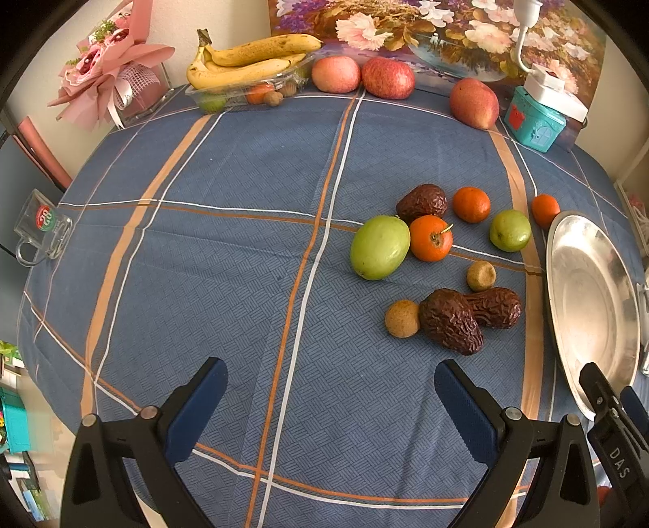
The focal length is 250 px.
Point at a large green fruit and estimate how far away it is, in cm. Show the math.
Location: (379, 246)
Edges: (357, 231), (401, 262)
Span in the image = √((401 - 357)² + (262 - 231)²) = 54 px
Real span ≈ 3.7 cm
Depth = focal length · real span / span in the image = 250 · 3.7 / 54 = 17.1 cm
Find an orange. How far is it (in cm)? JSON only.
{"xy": [431, 237], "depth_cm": 16.9}
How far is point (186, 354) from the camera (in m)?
0.172
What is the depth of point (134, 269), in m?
0.202
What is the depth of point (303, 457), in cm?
14.4
